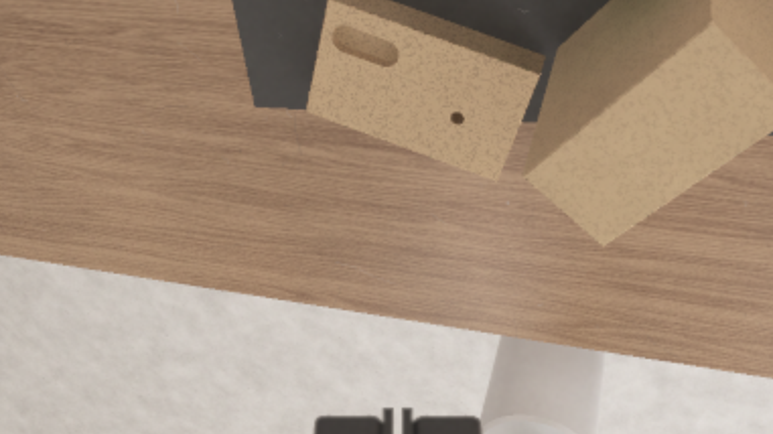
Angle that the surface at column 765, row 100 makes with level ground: 0°
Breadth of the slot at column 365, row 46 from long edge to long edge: 16 millimeters
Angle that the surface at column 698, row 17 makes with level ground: 89°
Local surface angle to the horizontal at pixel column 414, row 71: 0°
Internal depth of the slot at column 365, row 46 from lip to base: 7 millimeters
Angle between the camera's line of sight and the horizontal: 50°
